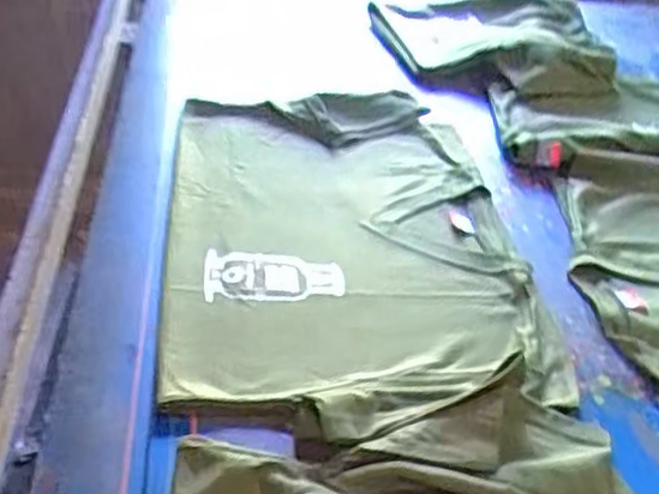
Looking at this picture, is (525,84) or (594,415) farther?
(525,84)

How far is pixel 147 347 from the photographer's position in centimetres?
66.1

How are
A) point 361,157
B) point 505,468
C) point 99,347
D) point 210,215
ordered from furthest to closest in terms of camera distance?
point 361,157
point 210,215
point 99,347
point 505,468

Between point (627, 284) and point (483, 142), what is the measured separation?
0.317 metres

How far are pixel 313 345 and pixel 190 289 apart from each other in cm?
12.8

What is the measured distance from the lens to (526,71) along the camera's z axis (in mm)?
1096

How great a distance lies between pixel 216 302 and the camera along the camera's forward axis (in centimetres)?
72.6

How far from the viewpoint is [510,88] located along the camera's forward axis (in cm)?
109.0

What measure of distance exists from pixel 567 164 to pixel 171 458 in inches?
23.65

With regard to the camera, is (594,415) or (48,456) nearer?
(48,456)

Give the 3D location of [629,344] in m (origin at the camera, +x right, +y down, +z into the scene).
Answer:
(0.269, 0.087, 0.725)

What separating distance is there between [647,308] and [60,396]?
0.525 m

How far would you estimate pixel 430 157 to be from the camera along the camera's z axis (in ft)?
3.158

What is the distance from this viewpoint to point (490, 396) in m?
0.610

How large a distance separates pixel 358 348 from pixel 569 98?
1.838 ft

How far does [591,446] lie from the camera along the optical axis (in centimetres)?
62.5

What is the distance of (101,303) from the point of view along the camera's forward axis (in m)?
0.704

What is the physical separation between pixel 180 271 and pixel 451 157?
1.250 ft

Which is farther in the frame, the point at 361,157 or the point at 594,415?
the point at 361,157

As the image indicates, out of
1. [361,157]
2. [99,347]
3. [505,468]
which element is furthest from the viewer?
[361,157]

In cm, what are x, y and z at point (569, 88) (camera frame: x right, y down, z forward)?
(32.1, -21.3, 108.3)

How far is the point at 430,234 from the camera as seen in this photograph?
837mm

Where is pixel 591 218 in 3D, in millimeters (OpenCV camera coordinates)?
(284, -31, 879)
